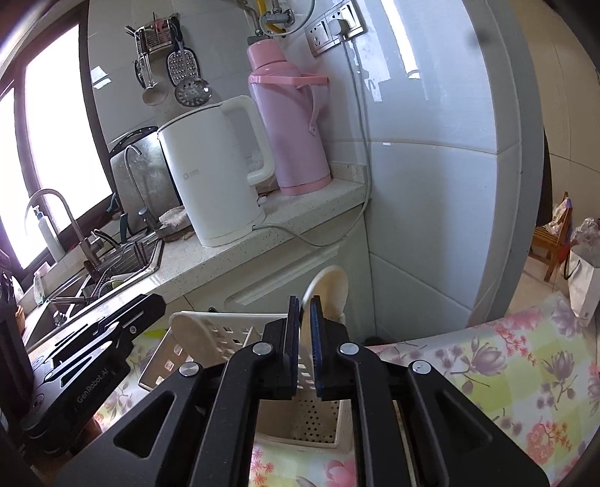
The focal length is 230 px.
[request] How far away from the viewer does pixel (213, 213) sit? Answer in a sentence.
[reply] The camera is 15.4 in from pixel (213, 213).
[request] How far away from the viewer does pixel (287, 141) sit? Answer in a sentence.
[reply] The camera is 18.8 in from pixel (287, 141).
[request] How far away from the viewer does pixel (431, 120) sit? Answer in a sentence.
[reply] The camera is 10.9 in from pixel (431, 120).
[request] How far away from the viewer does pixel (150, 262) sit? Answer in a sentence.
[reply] The camera is 18.0 in from pixel (150, 262).
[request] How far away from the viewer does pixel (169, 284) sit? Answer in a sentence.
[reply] The camera is 14.3 in from pixel (169, 284).
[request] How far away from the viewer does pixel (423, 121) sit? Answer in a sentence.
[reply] The camera is 11.4 in from pixel (423, 121).
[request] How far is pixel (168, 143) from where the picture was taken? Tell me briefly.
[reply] Roughly 12.9 in.
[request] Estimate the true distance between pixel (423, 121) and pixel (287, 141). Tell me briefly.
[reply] Just about 11.6 in.
